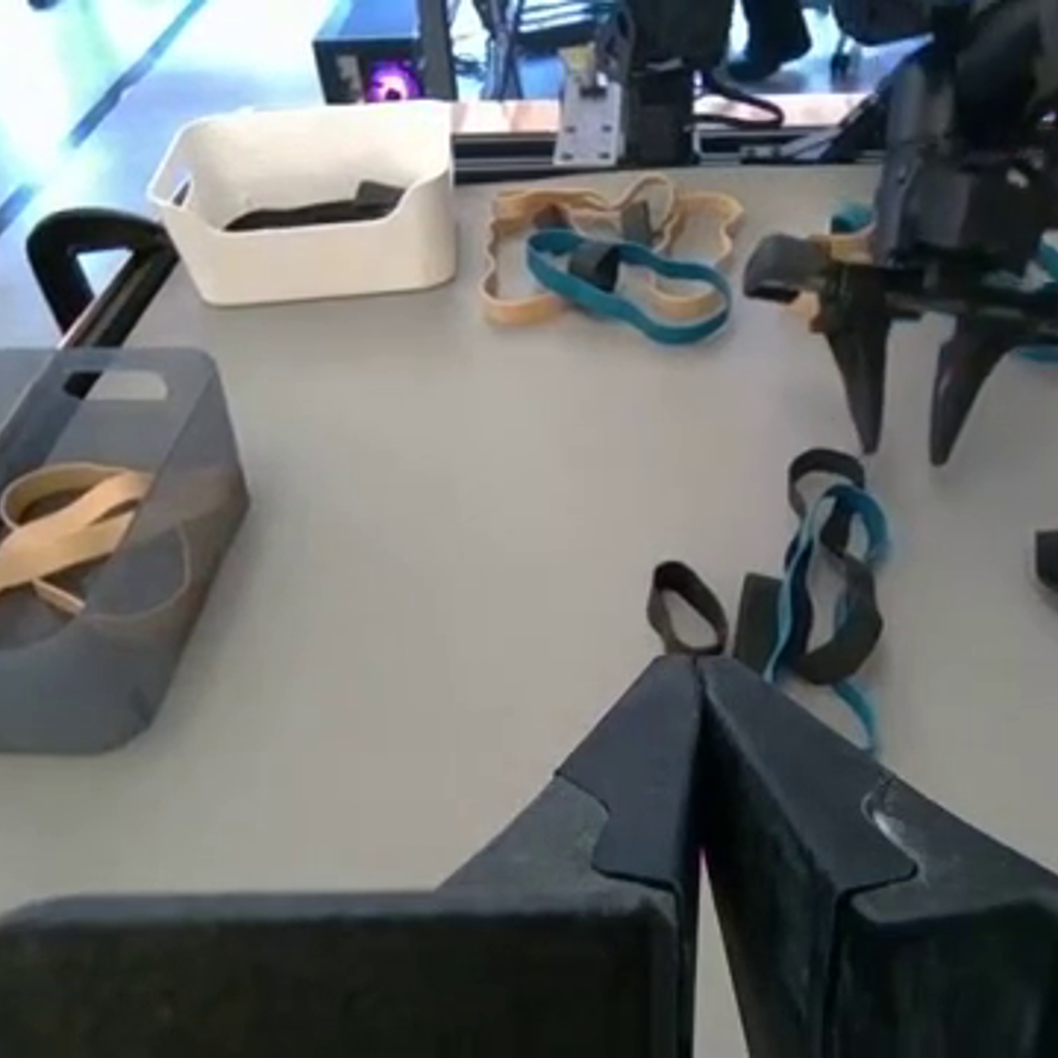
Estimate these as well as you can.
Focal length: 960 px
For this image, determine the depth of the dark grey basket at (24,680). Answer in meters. 0.363 meters
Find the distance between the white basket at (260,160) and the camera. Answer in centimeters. 72.0 centimeters
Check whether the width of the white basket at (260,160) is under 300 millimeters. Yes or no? yes
